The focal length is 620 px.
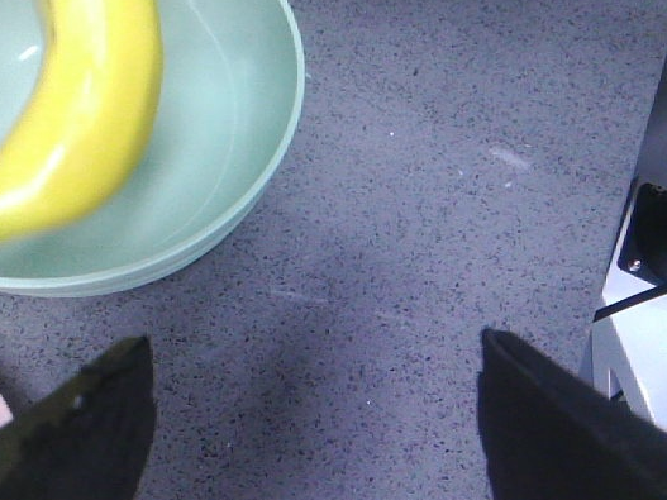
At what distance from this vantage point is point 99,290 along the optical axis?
0.250 m

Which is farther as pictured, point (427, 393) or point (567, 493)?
point (427, 393)

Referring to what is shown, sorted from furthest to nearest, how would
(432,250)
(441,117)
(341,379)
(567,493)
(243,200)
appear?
(441,117) → (432,250) → (341,379) → (243,200) → (567,493)

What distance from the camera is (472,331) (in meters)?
0.339

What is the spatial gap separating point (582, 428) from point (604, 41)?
0.415m

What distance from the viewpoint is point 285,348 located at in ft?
1.047

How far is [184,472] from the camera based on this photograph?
0.956ft

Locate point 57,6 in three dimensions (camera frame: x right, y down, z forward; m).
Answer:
(-0.081, -0.071, 0.181)

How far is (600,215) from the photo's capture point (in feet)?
1.240

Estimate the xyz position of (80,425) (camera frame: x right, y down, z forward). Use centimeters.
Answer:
(-3.2, 2.2, 8.0)

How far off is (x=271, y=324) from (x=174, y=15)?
0.550 feet

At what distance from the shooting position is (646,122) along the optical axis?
1.341 ft

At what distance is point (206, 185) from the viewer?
0.327m

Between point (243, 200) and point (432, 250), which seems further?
point (432, 250)

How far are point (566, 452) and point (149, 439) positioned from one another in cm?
6.9

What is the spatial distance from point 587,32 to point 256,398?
331 mm

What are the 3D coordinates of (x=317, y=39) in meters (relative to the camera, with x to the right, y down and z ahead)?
(-0.011, -0.135, 0.397)

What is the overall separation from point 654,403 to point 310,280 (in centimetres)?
33.0

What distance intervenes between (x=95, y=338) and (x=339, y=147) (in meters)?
0.172

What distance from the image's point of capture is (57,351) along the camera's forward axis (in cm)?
30.2

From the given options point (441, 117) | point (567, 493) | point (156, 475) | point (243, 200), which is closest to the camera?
point (567, 493)

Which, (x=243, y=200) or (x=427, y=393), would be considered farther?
(x=427, y=393)

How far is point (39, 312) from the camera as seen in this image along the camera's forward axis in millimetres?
307
